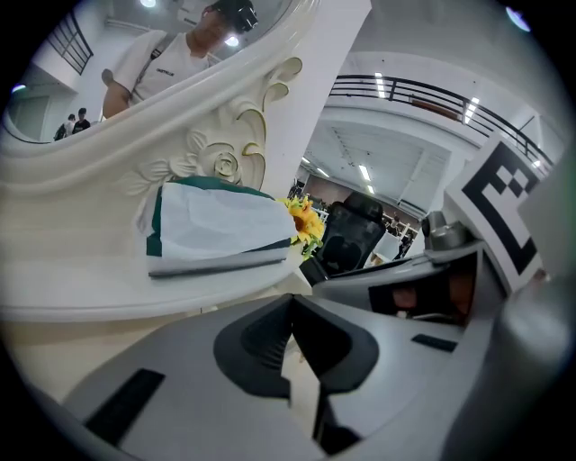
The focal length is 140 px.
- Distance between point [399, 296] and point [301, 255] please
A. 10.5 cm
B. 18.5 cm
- B.
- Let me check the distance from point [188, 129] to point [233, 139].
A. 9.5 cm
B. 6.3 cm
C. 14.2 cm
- B.
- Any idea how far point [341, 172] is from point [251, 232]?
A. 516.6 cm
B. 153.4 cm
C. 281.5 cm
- A.
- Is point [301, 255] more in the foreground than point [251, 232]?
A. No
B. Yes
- A.
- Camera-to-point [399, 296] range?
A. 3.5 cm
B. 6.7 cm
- B.
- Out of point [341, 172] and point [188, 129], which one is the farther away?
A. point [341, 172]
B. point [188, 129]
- A.
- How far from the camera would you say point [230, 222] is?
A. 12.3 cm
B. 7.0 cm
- A.
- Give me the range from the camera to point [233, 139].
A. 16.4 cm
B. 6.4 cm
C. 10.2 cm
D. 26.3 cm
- A.
